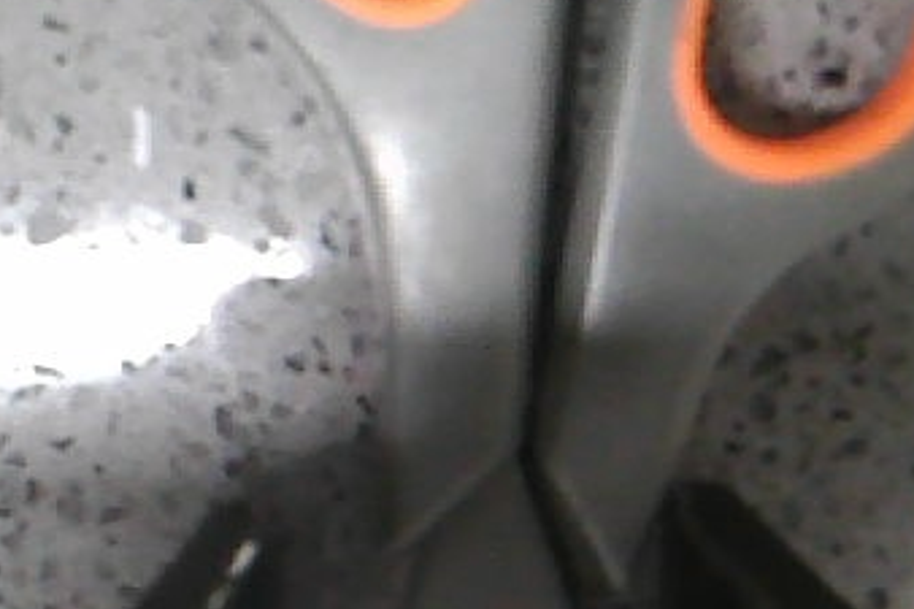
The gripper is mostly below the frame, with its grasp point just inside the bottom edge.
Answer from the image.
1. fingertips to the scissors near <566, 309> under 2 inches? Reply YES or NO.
YES
